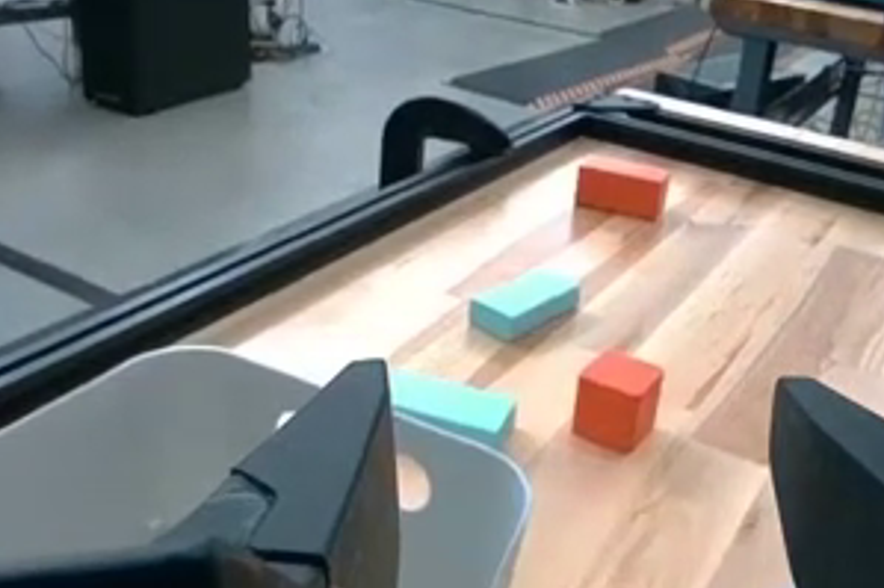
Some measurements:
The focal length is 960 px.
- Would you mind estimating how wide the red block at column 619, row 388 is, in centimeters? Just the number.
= 3.6
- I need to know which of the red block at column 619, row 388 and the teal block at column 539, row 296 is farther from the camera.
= teal block
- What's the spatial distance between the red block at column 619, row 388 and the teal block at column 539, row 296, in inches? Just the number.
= 4.5
